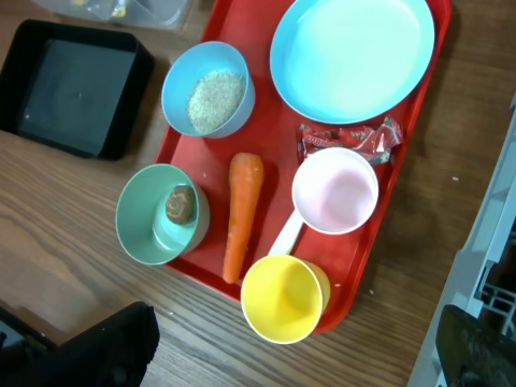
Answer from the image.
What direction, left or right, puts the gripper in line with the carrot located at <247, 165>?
The answer is left.
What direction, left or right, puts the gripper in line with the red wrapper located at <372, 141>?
The answer is right.
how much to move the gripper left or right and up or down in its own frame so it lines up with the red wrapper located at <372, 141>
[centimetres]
The gripper should go 7.9 cm to the right and 2.9 cm down.
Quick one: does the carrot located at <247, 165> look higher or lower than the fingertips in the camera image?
The carrot located at <247, 165> is higher in the camera image.
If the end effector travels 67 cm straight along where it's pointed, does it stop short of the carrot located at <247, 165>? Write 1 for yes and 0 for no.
0
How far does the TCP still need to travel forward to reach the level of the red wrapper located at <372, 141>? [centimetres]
Approx. 27.5 cm.
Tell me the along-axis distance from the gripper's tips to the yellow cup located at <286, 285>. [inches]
8.9 in or so.
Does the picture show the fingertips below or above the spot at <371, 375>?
The fingertips appear above the spot at <371, 375> in the picture.
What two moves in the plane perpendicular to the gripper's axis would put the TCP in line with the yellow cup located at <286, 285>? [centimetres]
In the gripper's own frame, pointing the fingers straight at the yellow cup located at <286, 285> calls for a shift of 0.9 cm to the left and 17.4 cm down.
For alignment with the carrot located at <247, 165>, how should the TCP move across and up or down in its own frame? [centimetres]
To center the carrot located at <247, 165> on the tool axis, the gripper moves 5.2 cm to the left and 6.1 cm down.
